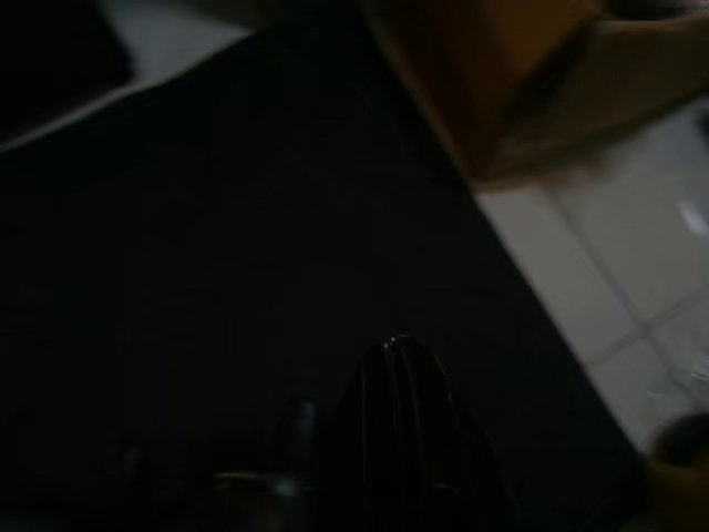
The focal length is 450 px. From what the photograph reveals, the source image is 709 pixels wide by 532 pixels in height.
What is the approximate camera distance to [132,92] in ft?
2.49

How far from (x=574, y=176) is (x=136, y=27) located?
794 mm

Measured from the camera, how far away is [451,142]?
0.71 m

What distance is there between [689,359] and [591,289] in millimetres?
176

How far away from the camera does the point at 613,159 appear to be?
2.480 feet

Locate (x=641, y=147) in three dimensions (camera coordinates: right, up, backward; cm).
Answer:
(49.9, 19.7, -77.1)

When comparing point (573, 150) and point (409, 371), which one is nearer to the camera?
point (409, 371)

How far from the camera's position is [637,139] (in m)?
0.78

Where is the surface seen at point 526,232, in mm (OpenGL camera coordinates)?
(268, 45, -695)

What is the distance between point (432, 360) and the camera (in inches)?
3.61

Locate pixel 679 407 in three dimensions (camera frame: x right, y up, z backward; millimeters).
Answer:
(478, -215, -654)

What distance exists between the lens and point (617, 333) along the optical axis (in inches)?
26.30

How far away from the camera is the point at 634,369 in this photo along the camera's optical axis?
2.164 ft

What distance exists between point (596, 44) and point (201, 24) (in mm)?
667

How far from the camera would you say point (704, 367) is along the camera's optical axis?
0.67 meters

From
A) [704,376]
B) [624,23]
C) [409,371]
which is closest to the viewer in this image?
[409,371]

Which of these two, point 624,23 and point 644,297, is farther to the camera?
point 644,297

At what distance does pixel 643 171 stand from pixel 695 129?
14.7cm

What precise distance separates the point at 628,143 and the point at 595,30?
18.93 inches

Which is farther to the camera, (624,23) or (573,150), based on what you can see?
(573,150)

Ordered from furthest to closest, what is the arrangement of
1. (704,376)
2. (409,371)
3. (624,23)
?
(704,376) > (624,23) > (409,371)

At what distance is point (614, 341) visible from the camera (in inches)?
26.19

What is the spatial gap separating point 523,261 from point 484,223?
0.270 ft
